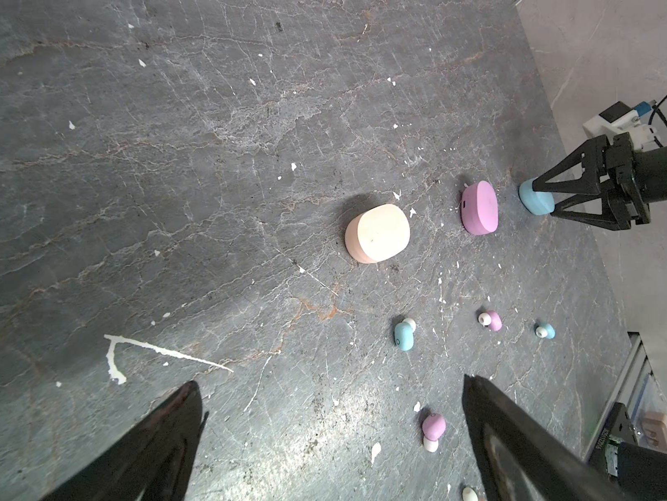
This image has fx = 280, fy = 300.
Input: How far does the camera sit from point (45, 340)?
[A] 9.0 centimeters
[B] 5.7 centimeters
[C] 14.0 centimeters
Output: [C] 14.0 centimeters
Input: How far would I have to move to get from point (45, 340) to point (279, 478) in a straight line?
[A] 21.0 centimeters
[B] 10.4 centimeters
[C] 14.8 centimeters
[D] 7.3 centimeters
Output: [C] 14.8 centimeters
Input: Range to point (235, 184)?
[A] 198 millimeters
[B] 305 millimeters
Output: [A] 198 millimeters
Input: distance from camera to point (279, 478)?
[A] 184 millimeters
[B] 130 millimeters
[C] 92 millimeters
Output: [A] 184 millimeters
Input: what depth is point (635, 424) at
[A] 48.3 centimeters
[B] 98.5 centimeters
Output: [A] 48.3 centimeters
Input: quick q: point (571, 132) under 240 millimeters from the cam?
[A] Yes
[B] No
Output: [B] No
